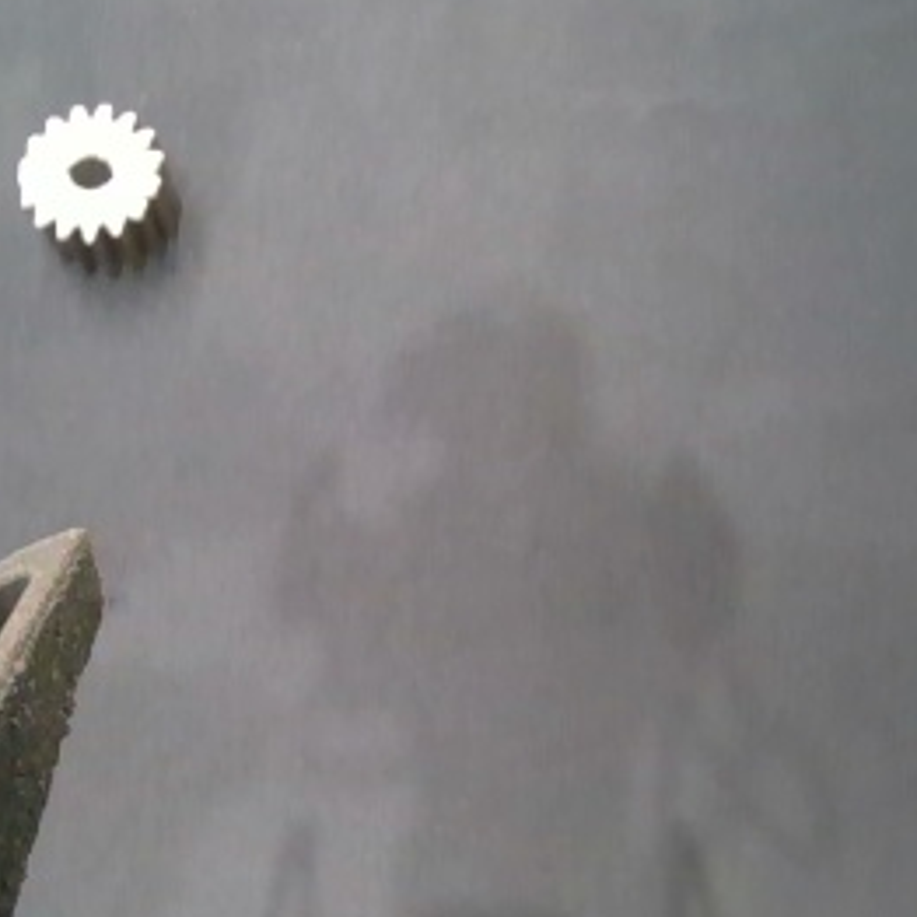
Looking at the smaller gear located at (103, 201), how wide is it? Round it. 4 centimetres.
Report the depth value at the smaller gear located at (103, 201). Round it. 33 centimetres.
